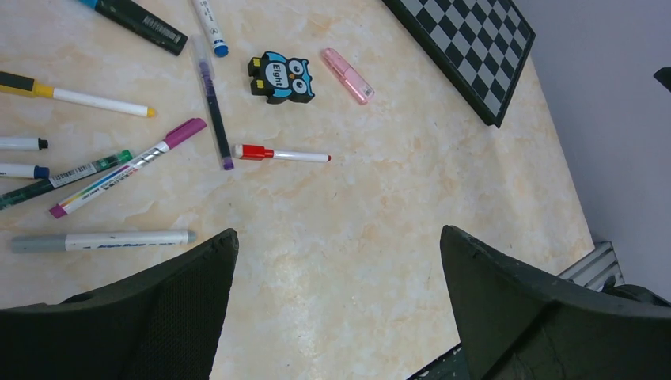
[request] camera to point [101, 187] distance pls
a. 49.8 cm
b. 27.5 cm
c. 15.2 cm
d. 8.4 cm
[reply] b. 27.5 cm
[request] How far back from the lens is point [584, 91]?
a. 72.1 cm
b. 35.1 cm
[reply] a. 72.1 cm
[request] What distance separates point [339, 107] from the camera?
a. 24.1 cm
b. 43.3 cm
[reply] b. 43.3 cm
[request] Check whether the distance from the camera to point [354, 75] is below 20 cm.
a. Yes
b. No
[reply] b. No
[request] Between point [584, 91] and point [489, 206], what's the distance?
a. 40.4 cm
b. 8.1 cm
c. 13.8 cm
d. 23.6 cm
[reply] a. 40.4 cm
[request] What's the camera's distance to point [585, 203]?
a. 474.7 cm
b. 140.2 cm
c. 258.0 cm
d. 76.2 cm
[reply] d. 76.2 cm
